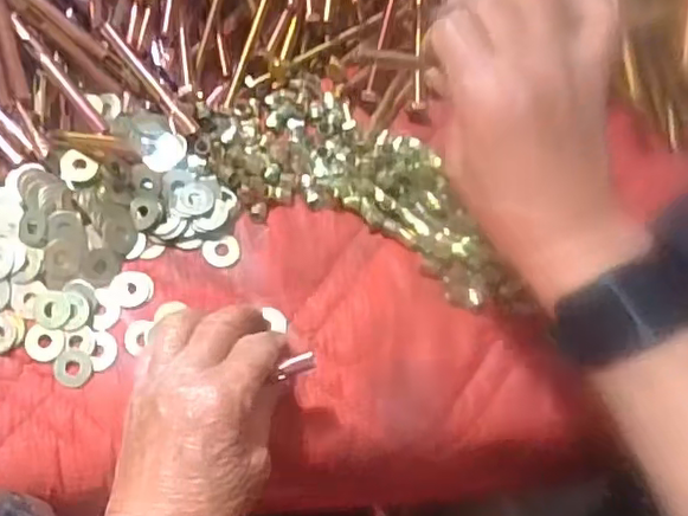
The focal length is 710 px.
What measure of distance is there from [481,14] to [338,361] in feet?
0.624

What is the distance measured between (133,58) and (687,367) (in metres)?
0.344

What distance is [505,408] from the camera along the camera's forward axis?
417 millimetres

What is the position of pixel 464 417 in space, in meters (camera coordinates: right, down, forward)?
(0.065, 0.089, 0.411)

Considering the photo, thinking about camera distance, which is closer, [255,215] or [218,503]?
[218,503]

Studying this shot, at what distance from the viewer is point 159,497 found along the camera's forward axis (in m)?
0.296

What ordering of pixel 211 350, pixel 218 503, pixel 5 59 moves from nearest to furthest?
pixel 218 503 < pixel 211 350 < pixel 5 59

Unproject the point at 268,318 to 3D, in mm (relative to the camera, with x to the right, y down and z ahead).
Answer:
(-44, 35, 406)

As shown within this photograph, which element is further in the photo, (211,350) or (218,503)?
(211,350)

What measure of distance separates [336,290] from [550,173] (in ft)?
0.447

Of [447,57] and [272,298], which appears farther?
[272,298]

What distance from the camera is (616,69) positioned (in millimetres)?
508

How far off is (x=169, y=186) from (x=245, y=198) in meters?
0.047

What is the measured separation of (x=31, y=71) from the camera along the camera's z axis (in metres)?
0.416

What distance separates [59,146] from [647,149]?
378 mm

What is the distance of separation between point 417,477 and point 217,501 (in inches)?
5.70

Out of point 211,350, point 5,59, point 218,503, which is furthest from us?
point 5,59

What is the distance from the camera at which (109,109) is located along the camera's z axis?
0.451 m

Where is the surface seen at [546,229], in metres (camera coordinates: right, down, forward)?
(0.090, -0.012, 0.349)

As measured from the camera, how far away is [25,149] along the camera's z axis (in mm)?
417

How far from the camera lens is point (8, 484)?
13.93 inches

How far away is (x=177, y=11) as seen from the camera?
44.3cm

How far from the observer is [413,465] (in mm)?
408
